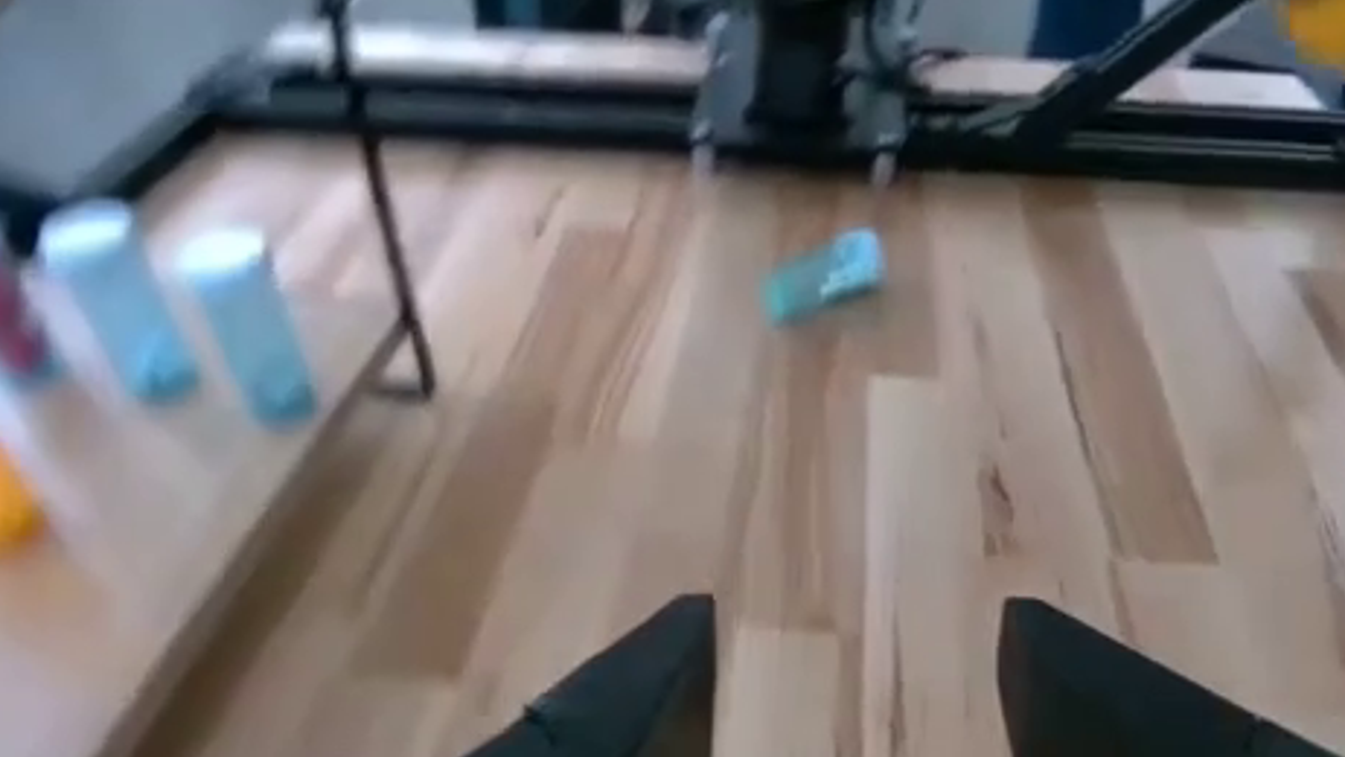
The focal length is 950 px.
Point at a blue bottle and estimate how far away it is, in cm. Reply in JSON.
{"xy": [94, 254], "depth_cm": 29.6}
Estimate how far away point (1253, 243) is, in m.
0.52
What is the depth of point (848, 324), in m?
0.45
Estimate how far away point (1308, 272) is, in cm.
49.5
